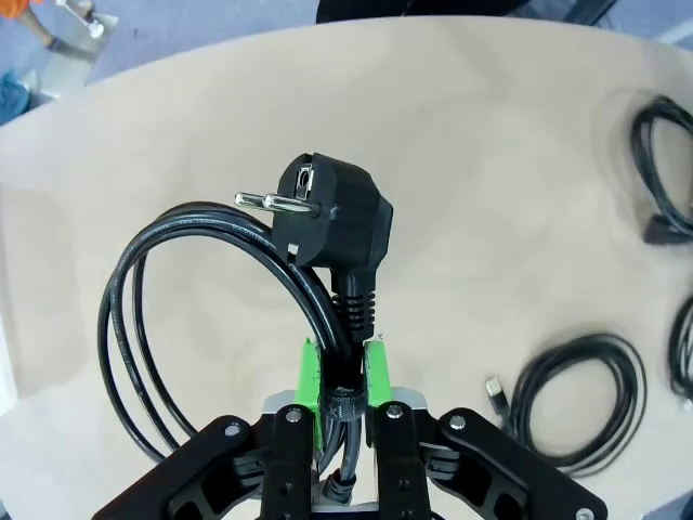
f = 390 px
closer to camera: pixel (x=221, y=313) or pixel (x=197, y=482)?
A: pixel (x=221, y=313)
B: pixel (x=197, y=482)
Answer: B
Calculate the distance from the plug at pixel (x=326, y=217) to pixel (x=221, y=313).
A: 34.9 centimeters
B: 10.1 centimeters
C: 15.3 centimeters
D: 23.1 centimeters
Answer: D
distance camera the plug at pixel (x=326, y=217)
A: 12.6 centimeters
B: 6.4 centimeters
Answer: A
Less than 16 centimeters from the camera: is that where pixel (x=540, y=413) is?
A: No
B: Yes
Answer: A
Tell me the distance from the camera to pixel (x=371, y=283).
A: 3.9 centimeters
B: 14.0 centimeters
C: 26.5 centimeters
D: 7.4 centimeters
Answer: B
Q: distance between pixel (x=133, y=218) and pixel (x=371, y=283)?
A: 117.8 centimeters
B: 27.6 centimeters
C: 57.1 centimeters
D: 13.4 centimeters
Answer: B
Tell me the distance from the viewpoint to pixel (x=322, y=366).
A: 13.7 centimeters
B: 20.4 centimeters
Answer: A
Find which of pixel (x=133, y=218) and pixel (x=299, y=479) lies farther from the camera.
A: pixel (x=299, y=479)
B: pixel (x=133, y=218)
Answer: B
